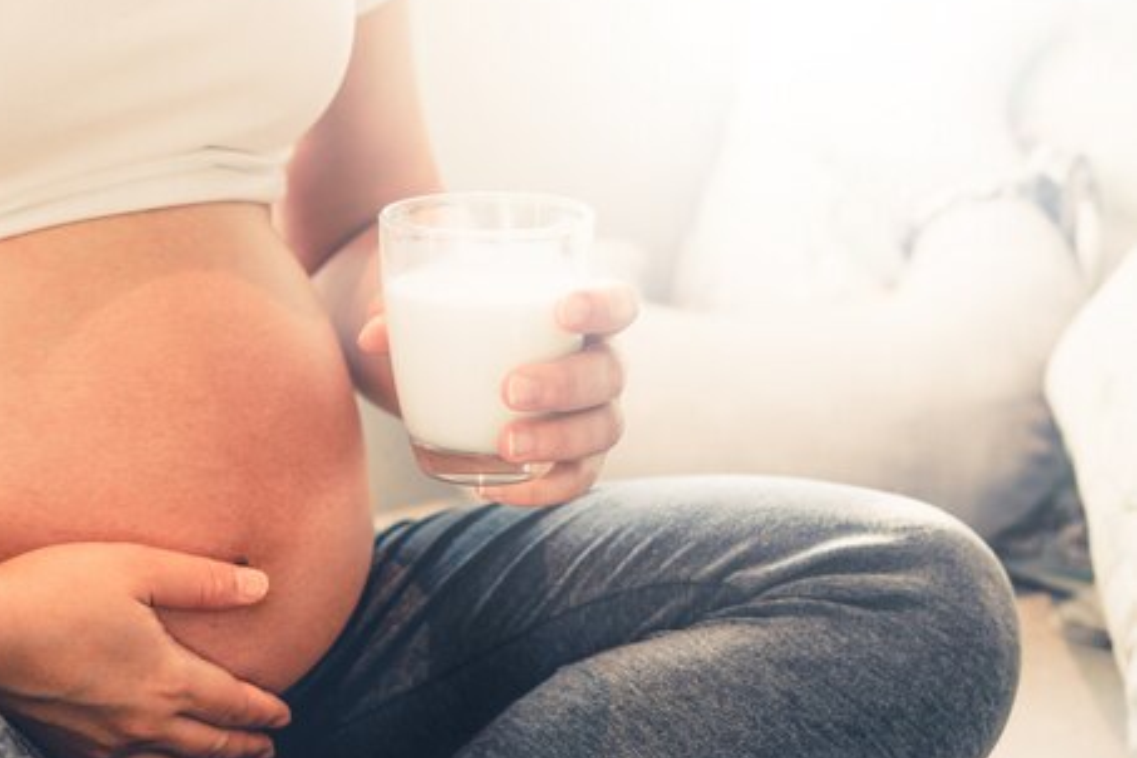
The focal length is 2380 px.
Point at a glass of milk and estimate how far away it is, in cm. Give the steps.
Location: (475, 317)
Endpoints: (445, 480), (500, 192)
Size in pixels = √((500 - 445)² + (480 - 192)²) = 293 px
Actual size ≈ 10.0 cm
Distance from the camera = focal length · actual size / size in pixels = 2380 · 10.0 / 293 = 81.2 cm
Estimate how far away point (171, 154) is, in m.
0.875
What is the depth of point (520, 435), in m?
0.826
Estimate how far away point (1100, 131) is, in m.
1.164
